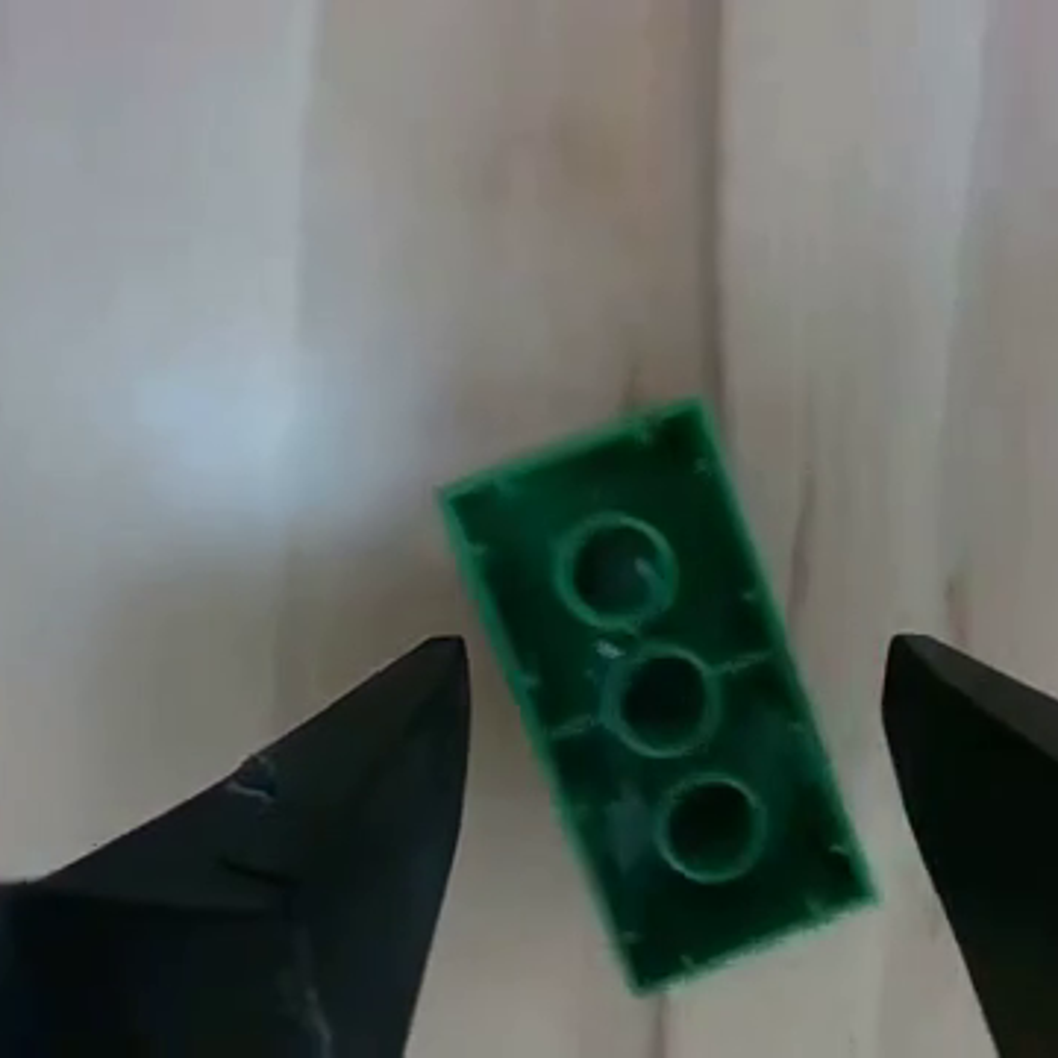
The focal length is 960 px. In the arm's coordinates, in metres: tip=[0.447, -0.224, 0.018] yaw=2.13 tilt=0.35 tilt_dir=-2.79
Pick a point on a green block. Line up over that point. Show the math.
Green block: pixel (598, 530)
Going straight down, the gripper lands at: (698, 677)
Error right in the image ≈ -0.012 m
Error up in the image ≈ 0.017 m
Image right, in the arm's axes = (cos(yaw), sin(yaw)) = (cos(2.13), sin(2.13)) = (-0.531, 0.848)
Image up, in the arm's axes = (-sin(yaw), cos(yaw)) = (-0.848, -0.531)
Move = error right × image right + error up × image up = -0.012 × (-0.531, 0.848) + 0.017 × (-0.848, -0.531) = (-0.008, -0.019) m
Goal = tip + move = (0.447, -0.224) + (-0.008, -0.019) = (0.439, -0.243) m
Distance to move = √((-0.008)² + (-0.019)²) = 0.021 m
Already lined up (within 0.02 m)? 0.021 ≥ 0.02, so no
